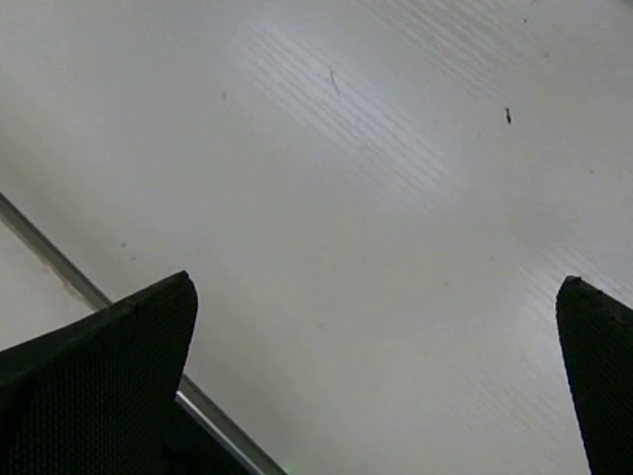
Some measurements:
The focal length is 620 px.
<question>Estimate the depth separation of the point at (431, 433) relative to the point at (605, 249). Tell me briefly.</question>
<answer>Something like 88 mm.</answer>
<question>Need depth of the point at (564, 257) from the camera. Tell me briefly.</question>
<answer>It's about 276 mm away.</answer>
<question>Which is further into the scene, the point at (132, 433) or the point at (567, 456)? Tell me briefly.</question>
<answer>The point at (567, 456) is further.</answer>
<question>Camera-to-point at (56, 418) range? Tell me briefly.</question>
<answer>I'd say 96 mm.</answer>
